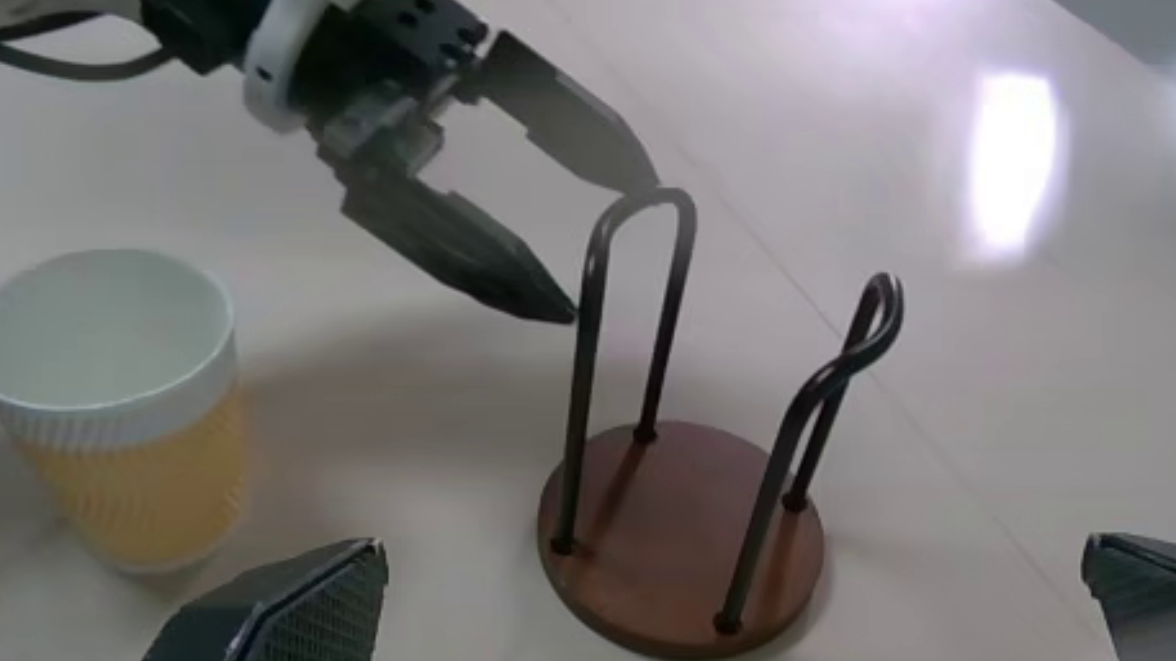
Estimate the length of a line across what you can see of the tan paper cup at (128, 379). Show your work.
Real size ≈ 9.8 cm
Endpoints: (42, 262), (234, 523)
Size in the image = √((234 - 42)² + (523 - 262)²) = 324 px
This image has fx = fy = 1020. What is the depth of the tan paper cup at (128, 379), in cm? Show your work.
Distance = focal length · real size / size in the image = 1020 · 9.8 / 324 = 30.9 cm
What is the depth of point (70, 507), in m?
0.310
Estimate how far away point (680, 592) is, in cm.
35.3
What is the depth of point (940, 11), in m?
0.755
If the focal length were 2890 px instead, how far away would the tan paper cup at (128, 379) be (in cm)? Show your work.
Distance = focal length · real size / size in the image = 2890 · 9.8 / 324 = 87.4 cm
